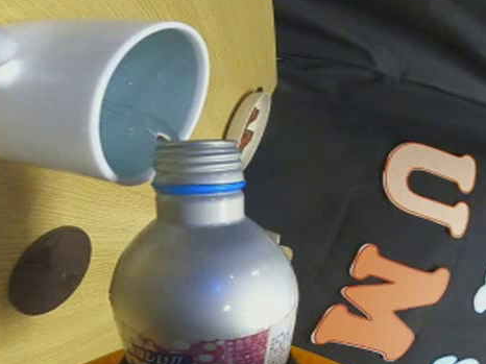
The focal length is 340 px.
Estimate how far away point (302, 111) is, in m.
0.796
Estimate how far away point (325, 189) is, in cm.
79.2
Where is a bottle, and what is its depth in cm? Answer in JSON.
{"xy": [202, 297], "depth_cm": 9.5}
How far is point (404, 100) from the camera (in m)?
0.722
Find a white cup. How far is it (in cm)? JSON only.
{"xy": [58, 94], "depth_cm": 8.3}
